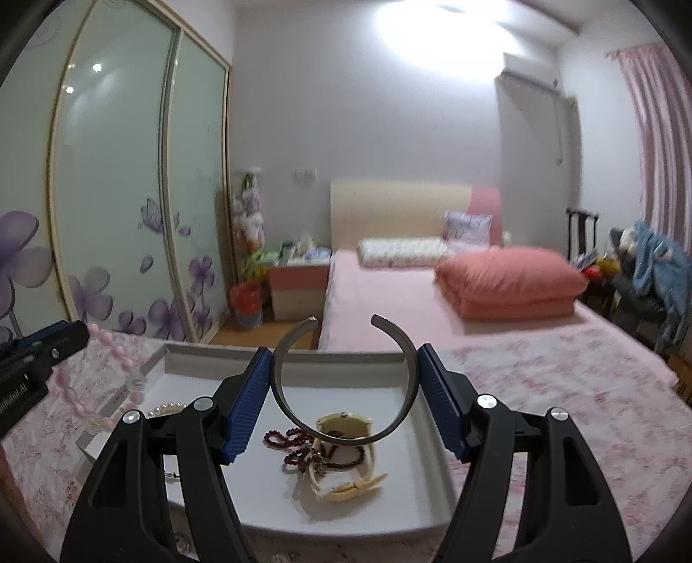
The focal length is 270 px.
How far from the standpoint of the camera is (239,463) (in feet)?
0.59

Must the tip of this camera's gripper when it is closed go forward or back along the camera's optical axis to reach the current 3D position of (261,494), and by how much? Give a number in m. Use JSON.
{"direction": "forward", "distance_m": 0.024}

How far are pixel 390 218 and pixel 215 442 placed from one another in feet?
6.93

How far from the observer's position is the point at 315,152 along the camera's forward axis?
78.12 inches

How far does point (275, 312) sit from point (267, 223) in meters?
0.75

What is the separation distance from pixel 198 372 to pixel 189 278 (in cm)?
148.3

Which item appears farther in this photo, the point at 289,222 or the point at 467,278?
the point at 289,222

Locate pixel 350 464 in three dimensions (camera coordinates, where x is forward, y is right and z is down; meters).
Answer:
(0.187, 0.004, 0.154)

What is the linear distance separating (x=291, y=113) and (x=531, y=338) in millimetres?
2259

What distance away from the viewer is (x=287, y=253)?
79.20 inches

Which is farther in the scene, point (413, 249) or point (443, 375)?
point (413, 249)

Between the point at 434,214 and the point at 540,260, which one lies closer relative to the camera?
the point at 540,260

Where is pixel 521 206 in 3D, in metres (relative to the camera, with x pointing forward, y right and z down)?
(2.071, 1.668, -0.707)

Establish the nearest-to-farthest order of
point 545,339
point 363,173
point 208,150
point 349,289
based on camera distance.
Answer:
point 545,339, point 349,289, point 208,150, point 363,173

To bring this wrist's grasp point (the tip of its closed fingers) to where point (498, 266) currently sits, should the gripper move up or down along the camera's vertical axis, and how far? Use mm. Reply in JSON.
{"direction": "up", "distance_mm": 99}

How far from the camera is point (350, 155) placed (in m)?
1.99

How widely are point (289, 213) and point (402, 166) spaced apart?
101.1 centimetres

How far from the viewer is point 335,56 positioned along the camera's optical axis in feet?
5.59

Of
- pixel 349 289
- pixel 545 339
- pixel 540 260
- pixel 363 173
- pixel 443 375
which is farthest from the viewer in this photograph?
pixel 363 173

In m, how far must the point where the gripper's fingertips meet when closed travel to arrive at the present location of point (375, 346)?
0.83

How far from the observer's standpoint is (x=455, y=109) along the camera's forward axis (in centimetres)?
184.0

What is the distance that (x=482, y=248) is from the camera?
1876mm

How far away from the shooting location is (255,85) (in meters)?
1.78

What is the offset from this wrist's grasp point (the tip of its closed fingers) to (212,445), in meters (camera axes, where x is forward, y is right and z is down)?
(-0.070, -0.040, 0.011)

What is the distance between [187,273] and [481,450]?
5.873 ft

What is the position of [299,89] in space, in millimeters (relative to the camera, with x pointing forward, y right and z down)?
(1809, -395, -1613)

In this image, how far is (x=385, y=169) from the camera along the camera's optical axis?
2.02 meters
